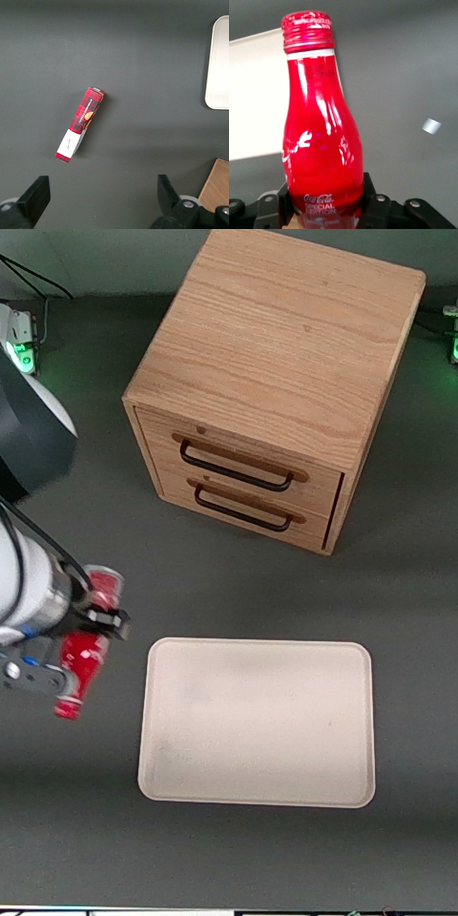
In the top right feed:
The physical width of the small pale scrap @ (431, 126) comes out to 3.3 cm.
The distance of the small pale scrap @ (431, 126) from the coke bottle @ (321, 131) is about 36.8 cm.
